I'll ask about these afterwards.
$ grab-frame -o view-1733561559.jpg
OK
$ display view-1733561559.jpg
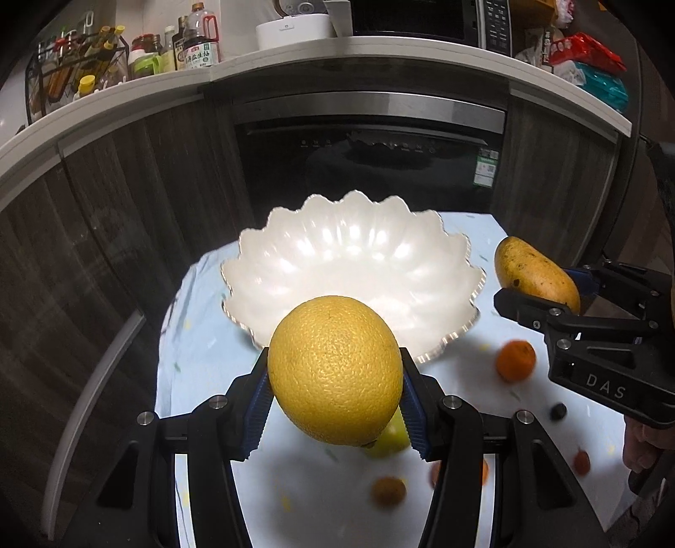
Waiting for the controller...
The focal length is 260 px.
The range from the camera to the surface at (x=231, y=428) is 6.5 centimetres.
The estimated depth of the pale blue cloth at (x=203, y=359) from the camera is 25.3 centimetres.
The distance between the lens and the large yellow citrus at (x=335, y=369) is 7.8 centimetres.
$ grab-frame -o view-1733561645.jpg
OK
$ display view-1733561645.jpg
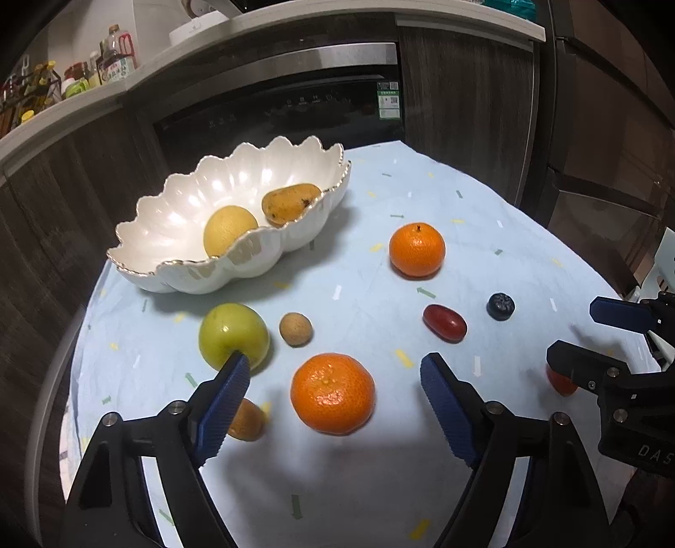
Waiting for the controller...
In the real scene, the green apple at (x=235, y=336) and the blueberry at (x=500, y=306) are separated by 18.1 centimetres, point to point.
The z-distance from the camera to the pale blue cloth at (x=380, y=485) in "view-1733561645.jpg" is 10.6 centimetres.
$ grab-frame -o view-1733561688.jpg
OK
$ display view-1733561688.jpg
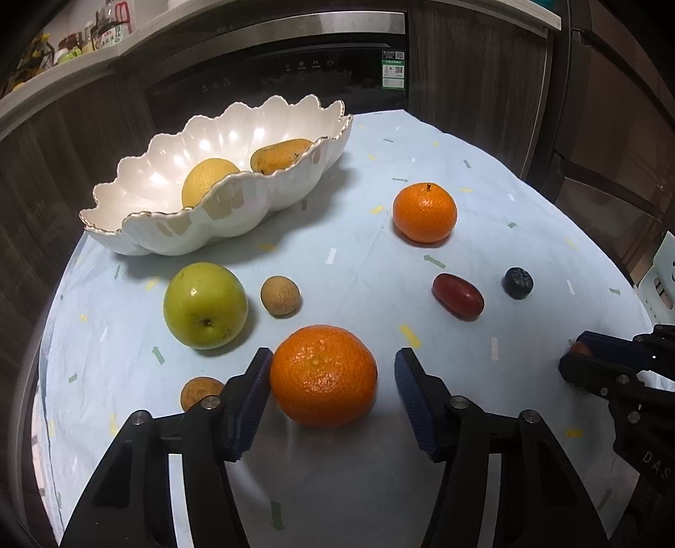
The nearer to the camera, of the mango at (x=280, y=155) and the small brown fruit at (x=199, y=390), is the small brown fruit.
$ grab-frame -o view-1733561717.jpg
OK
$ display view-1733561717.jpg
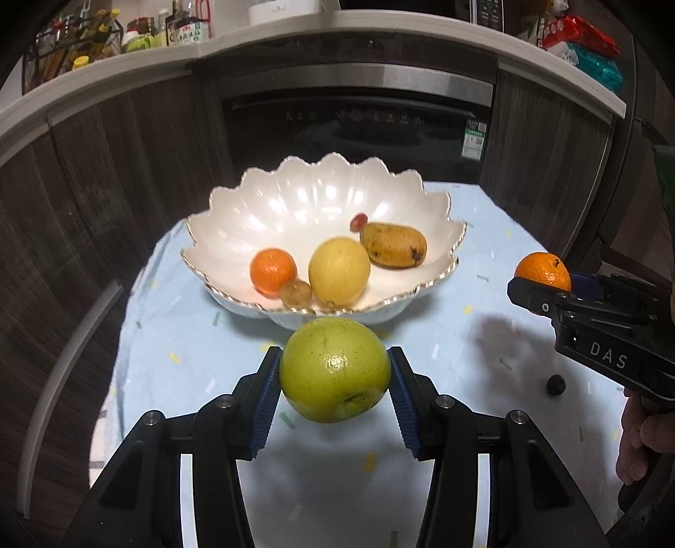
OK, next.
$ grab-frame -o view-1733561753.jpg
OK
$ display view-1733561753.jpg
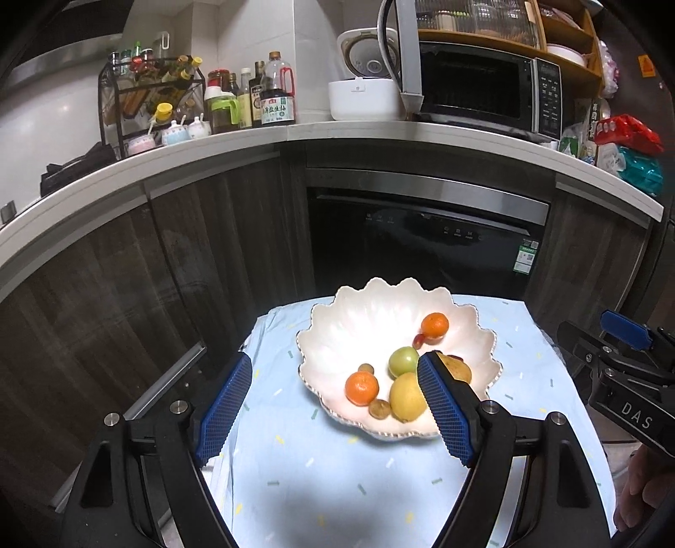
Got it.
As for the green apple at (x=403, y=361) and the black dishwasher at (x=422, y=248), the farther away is the black dishwasher.
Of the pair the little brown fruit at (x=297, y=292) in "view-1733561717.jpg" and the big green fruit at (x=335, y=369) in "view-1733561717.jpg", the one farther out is the little brown fruit.
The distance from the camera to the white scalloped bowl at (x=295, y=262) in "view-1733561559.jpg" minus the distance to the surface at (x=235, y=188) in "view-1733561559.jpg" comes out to -26.2 centimetres.
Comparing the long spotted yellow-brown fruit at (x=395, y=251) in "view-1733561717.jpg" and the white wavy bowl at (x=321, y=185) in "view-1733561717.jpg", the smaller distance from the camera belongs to the long spotted yellow-brown fruit.
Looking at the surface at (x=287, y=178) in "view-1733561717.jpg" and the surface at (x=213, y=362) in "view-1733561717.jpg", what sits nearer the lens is the surface at (x=213, y=362) in "view-1733561717.jpg".
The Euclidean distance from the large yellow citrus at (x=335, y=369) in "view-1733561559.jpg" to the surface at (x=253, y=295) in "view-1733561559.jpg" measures 22.1 centimetres.
